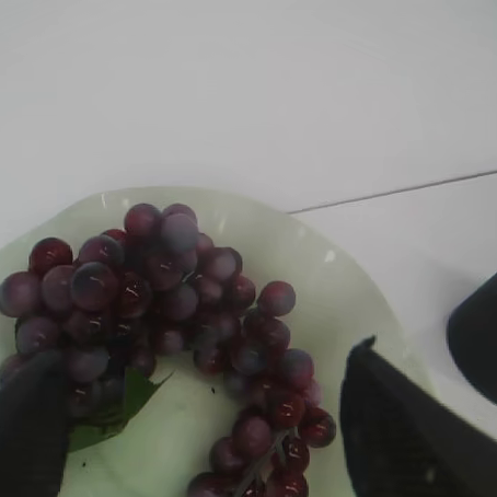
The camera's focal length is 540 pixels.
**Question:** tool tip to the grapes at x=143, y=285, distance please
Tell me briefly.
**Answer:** About 102 mm straight-line.

